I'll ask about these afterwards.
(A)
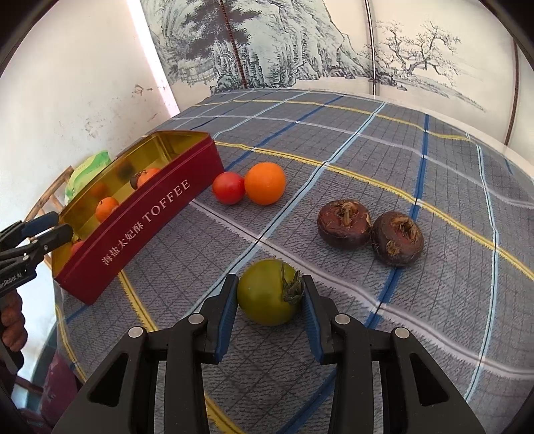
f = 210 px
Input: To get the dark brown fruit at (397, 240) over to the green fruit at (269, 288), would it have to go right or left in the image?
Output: Left.
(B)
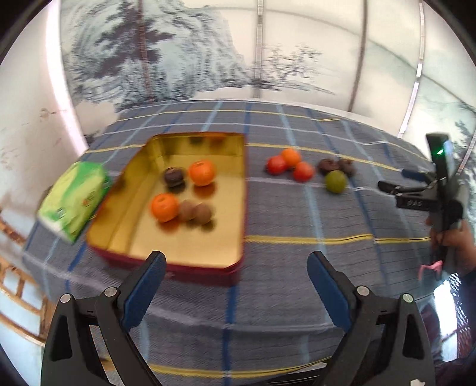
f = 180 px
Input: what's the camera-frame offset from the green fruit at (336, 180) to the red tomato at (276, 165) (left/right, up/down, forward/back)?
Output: Left 93mm, up 24mm, forward 26mm.
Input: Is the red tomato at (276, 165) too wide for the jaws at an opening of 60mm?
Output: No.
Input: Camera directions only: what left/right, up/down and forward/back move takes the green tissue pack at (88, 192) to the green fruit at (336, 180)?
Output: Right 387mm, up 19mm, forward 42mm.
